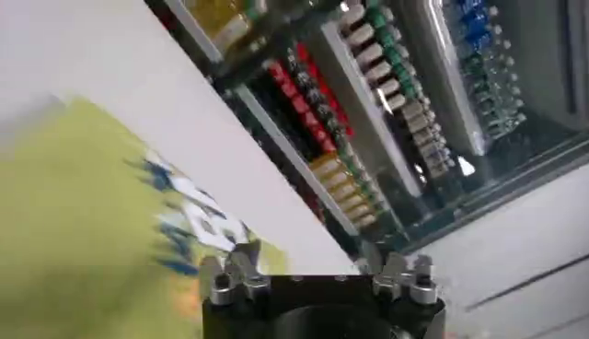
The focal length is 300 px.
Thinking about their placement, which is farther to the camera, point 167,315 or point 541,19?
point 541,19

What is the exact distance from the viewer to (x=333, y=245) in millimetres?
723

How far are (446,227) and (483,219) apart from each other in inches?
13.29

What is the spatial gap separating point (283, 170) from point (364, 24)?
2.350ft

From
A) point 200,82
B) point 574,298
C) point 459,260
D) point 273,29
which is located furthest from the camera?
point 574,298

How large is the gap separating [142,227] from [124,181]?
0.039 meters

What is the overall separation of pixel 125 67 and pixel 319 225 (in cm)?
50.6

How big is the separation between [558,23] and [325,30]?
33.88 inches

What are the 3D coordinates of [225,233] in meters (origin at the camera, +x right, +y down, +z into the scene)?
(-0.075, 0.064, 0.323)

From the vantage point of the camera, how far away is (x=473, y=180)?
1.516m

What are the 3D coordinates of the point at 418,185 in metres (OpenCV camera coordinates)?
(0.580, 0.058, 1.431)

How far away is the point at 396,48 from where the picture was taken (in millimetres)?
1104

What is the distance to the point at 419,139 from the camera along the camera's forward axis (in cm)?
130.6

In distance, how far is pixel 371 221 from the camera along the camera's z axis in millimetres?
1471

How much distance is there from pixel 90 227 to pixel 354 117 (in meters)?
1.420

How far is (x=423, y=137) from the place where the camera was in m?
1.302

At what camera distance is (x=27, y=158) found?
0.576 ft

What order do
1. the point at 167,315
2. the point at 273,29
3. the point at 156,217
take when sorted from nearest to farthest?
the point at 167,315 → the point at 156,217 → the point at 273,29

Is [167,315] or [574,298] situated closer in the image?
[167,315]

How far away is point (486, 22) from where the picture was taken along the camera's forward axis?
3.708 ft

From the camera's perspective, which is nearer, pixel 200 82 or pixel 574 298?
pixel 200 82

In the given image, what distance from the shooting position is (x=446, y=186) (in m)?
1.439

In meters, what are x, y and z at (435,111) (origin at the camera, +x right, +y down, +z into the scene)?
(0.710, -0.315, 1.531)
